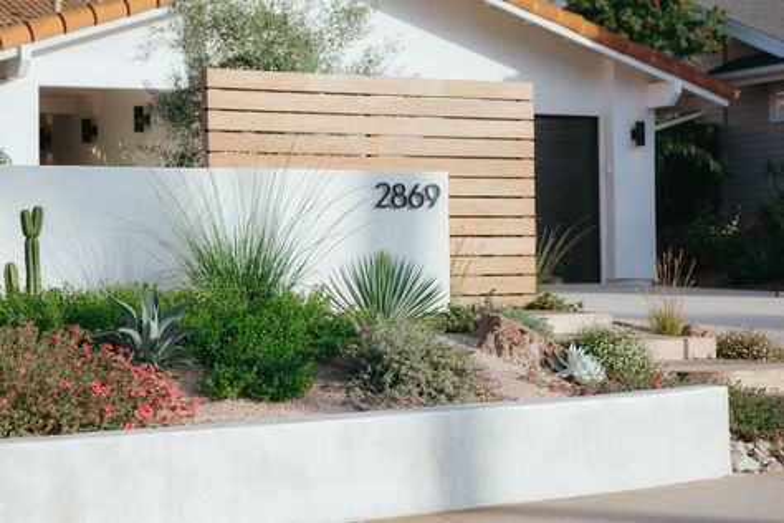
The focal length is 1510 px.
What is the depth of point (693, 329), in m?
12.30
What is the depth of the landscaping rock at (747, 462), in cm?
927.3
